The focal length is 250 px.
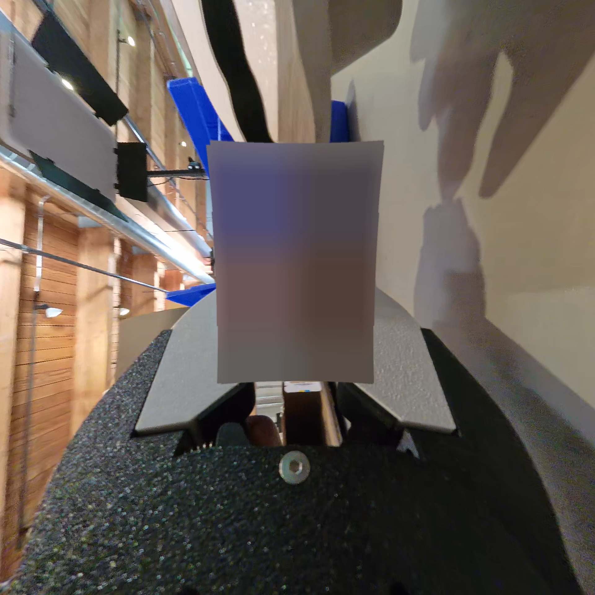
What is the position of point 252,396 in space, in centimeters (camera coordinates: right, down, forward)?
(-1.4, 3.1, 7.7)

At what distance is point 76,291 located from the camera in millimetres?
3177

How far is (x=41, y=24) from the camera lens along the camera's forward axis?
18.30 inches

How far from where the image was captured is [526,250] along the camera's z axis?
3.27 inches

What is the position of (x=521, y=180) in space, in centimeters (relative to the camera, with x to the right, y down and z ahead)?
(7.5, -3.9, 8.4)

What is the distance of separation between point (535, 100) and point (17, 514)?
412.2 cm

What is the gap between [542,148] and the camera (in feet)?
0.25

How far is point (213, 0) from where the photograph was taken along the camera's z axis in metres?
0.09

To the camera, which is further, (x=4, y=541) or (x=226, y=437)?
(x=4, y=541)

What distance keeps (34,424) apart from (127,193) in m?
3.33

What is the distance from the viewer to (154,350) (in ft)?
0.27

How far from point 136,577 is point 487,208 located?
0.14m

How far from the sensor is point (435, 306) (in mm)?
132

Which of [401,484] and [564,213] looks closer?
[401,484]

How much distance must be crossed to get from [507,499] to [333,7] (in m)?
0.13

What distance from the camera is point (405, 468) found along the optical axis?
0.05 meters

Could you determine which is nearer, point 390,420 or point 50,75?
point 390,420
